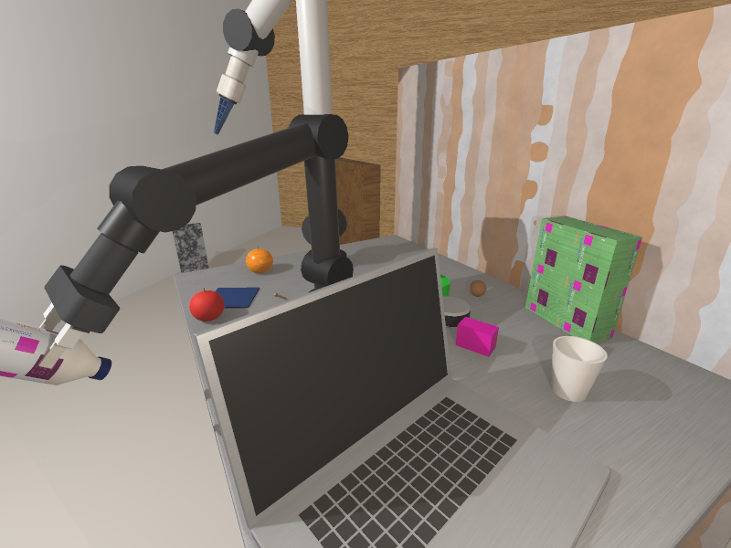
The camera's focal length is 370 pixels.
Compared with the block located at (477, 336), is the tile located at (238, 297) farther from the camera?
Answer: yes
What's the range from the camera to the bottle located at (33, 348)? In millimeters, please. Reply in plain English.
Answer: The camera is 430mm from the bottle located at (33, 348).
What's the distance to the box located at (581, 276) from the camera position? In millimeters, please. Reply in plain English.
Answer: Its depth is about 692mm.
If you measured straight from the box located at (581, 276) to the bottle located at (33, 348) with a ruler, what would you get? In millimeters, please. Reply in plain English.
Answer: 840mm
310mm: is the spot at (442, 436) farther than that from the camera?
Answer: yes
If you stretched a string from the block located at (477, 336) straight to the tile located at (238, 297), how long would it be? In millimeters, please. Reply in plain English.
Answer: 559mm
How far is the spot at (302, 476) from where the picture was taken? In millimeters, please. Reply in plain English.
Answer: 416mm, roughly.
